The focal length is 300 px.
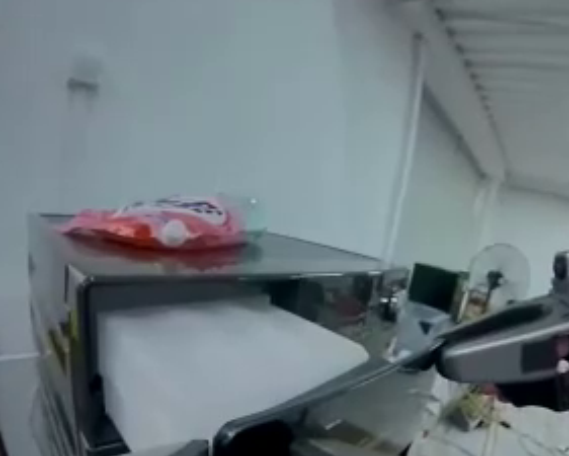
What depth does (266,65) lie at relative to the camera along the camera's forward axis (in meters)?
1.228

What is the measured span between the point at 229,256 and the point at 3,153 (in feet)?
2.492

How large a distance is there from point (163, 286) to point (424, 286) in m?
2.698

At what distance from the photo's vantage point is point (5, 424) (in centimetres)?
47.1

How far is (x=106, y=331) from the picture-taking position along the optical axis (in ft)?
0.565

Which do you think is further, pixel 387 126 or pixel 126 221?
pixel 387 126

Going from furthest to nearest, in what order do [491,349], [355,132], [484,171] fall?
[484,171]
[355,132]
[491,349]

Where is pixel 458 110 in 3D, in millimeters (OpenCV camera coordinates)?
(1934, -1355, 3268)

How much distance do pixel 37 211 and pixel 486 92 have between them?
4068 mm

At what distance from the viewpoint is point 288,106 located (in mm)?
1348

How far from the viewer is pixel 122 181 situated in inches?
34.40

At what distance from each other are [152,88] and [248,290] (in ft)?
2.925

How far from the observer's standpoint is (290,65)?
1.326 meters

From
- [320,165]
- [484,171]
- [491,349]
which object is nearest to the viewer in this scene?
[491,349]

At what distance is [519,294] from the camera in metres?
3.009

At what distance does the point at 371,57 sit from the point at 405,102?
55.5 cm

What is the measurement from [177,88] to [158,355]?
1030 millimetres

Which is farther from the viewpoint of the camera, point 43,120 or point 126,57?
point 126,57

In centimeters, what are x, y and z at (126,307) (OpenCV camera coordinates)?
(-11.0, 5.2, 19.0)

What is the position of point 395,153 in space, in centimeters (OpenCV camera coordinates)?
(78.4, -54.1, 217.5)

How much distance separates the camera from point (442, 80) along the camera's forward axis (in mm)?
2738

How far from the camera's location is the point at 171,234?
11.25 inches

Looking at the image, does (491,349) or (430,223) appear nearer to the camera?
(491,349)
